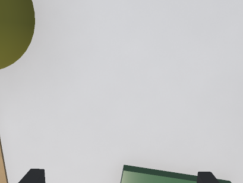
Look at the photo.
Looking through the camera, the point at [135, 64] is about 15.2 centimeters away.
Relative to the camera, the point at [210, 14] sits at a depth of 14.5 centimeters.
As far as I can tell, the point at [116, 28] is 14.8 centimeters from the camera.
The estimated depth of the point at [224, 78] from the camera is 15.3 centimeters.
Seen from the camera, the point at [118, 115] lies at a depth of 16.0 centimeters.
